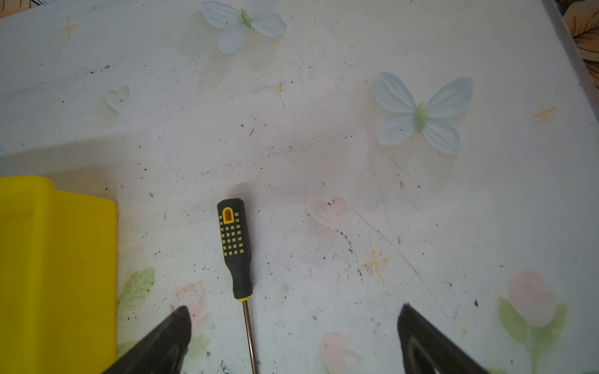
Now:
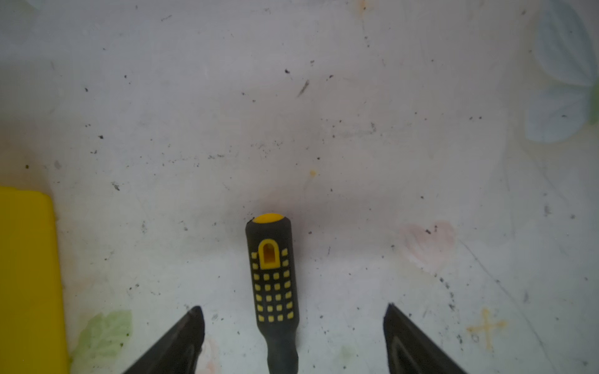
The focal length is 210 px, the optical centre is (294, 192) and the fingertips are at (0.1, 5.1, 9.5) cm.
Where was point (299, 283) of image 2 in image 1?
[253, 241]
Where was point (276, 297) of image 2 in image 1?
[232, 240]
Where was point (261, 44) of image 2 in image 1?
[228, 114]
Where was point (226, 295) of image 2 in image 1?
[210, 254]
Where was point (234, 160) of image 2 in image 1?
[214, 174]
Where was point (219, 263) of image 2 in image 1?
[206, 234]
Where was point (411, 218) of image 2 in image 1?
[318, 197]
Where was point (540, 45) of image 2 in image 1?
[378, 95]
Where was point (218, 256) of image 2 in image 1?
[206, 229]
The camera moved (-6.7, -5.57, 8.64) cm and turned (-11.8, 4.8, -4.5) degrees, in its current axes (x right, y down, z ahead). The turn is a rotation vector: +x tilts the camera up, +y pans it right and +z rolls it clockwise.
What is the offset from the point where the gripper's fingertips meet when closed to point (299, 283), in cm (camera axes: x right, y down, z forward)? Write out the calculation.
Match in image 1: (253, 241)
Lens distortion: small
With the camera's turn undone = (253, 241) rotated by (11.8, -4.8, 4.5) degrees = (234, 193)
Shift in y = 193 − 283 = -90 px
Pixels from centre = 193 − 192 = 1 px
Depth = (focal length × move down − pixels from centre × move ahead) ÷ shift = (210 × (-5.57) − 1 × 8.64) ÷ (-90) = (-1169.7 − 8.64) ÷ (-90) = -1178.34 ÷ (-90) = 13.1 cm
Right of the camera ≈ 0.3 cm
Down from the camera ≈ 5.3 cm
Offset = (right, down, depth) − fingertips = (0.3, 5.3, 13.1) − (0.1, 5.1, 9.5) = (0.2, 0.2, 3.6) cm
Is that point where the fingertips would close? no
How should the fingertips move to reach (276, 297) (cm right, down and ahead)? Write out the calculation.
Match in image 1: (232, 240)
Lens distortion: small
With the camera's turn undone = (232, 240) rotated by (11.8, -4.8, 4.5) degrees = (212, 191)
Shift in y = 191 − 297 = -106 px
Pixels from centre = 191 − 192 = -1 px
Depth = (focal length × move down − pixels from centre × move ahead) ÷ shift = (210 × (-5.57) − (-1) × 8.64) ÷ (-106) = (-1169.7 − (-8.64)) ÷ (-106) = -1161.06 ÷ (-106) = 11.0 cm
Right of the camera ≈ -1.0 cm
Down from the camera ≈ 5.1 cm
Offset = (right, down, depth) − fingertips = (-1.0, 5.1, 11.0) − (0.1, 5.1, 9.5) = (-1.1, 0.0, 1.5) cm
Is that point where the fingertips would close? maybe
